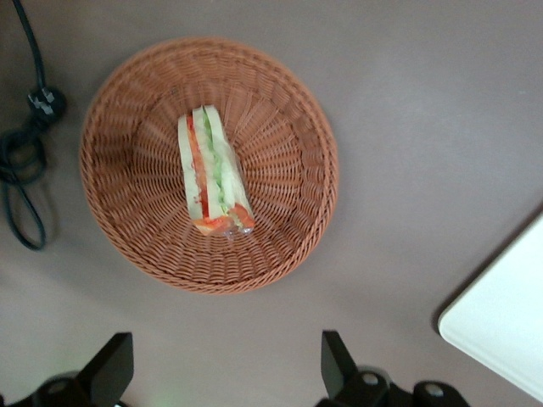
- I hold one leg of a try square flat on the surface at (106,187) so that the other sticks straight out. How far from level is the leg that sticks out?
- 31°
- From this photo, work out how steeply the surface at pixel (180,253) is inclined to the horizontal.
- 59°
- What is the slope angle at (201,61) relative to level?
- 58°
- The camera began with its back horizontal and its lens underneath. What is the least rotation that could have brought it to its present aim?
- 17°
